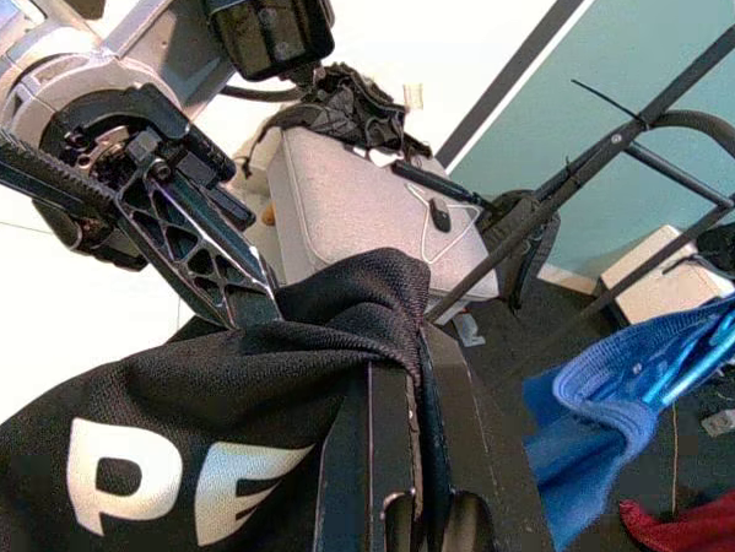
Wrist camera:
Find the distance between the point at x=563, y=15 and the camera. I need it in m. 1.101
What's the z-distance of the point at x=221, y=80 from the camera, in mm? 199
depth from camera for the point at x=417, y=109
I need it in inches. 47.8
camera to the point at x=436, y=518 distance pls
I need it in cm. 6.8
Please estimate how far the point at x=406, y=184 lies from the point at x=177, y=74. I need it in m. 0.971
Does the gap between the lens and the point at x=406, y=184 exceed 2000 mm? No.
